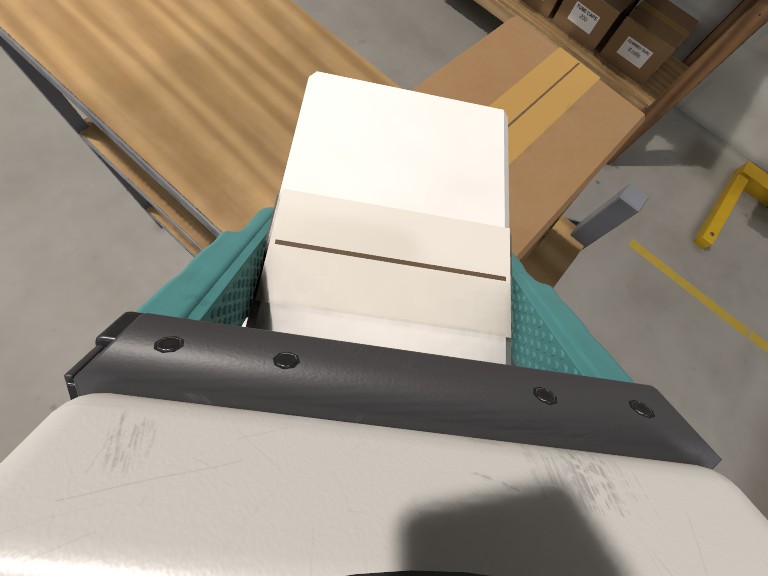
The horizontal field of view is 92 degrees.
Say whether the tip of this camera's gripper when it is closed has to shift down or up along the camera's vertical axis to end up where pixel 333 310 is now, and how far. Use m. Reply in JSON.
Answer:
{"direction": "down", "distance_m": 0.027}

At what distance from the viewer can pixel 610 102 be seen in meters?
0.34

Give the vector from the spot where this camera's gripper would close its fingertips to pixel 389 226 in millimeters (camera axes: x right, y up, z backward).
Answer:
(1, 7, 34)

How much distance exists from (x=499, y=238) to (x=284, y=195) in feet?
0.30

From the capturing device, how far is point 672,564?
4.7cm

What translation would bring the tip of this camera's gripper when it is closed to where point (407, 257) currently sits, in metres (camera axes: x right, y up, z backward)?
(0.008, -0.006, 0.038)

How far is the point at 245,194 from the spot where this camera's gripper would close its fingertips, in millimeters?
476

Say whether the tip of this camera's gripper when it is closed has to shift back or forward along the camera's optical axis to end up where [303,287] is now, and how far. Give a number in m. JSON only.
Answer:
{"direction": "back", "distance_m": 0.048}

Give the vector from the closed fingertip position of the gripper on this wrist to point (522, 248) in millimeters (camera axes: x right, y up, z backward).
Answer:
(100, 10, -86)

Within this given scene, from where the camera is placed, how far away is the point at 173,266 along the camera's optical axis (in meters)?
1.49

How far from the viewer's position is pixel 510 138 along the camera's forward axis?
304mm

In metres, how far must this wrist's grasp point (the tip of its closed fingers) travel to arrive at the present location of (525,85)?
0.25

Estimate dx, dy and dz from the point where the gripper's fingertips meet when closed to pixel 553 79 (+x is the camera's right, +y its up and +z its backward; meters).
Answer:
(0.151, 0.169, -0.149)

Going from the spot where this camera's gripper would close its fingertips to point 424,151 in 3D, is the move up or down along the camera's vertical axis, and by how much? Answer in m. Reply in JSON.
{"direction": "up", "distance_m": 0.043}

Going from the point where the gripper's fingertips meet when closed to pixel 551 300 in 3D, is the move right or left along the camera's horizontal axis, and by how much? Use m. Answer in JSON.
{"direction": "right", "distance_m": 0.061}

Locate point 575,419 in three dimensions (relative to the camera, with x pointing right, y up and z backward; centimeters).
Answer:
(3.5, -2.4, -6.9)

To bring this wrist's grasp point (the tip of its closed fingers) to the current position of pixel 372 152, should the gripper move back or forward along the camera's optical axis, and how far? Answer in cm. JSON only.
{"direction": "back", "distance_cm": 2.2}

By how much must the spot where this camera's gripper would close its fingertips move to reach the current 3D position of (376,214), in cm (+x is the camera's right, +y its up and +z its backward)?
(-0.4, 1.2, 3.3)

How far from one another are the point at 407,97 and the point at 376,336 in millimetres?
117

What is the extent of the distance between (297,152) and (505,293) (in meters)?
0.10
